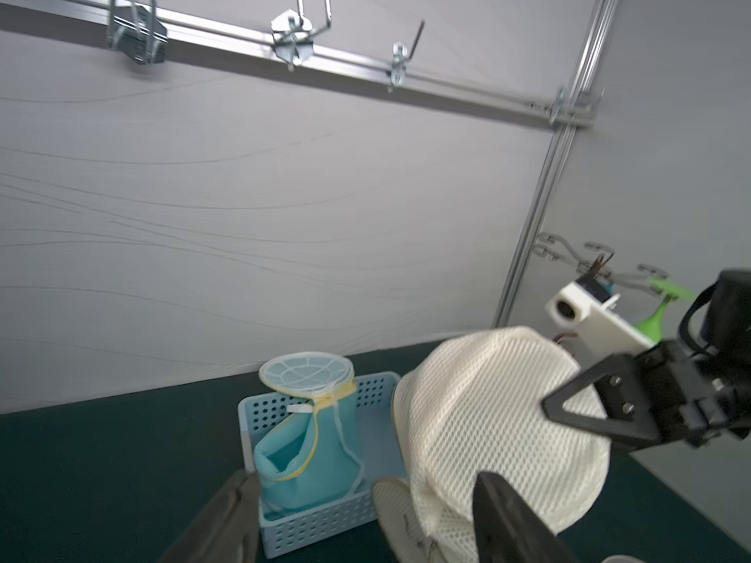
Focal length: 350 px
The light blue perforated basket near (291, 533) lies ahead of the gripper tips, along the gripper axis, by 0.204 metres.
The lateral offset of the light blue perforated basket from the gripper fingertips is 0.094 metres left.
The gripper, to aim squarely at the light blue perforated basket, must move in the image down.
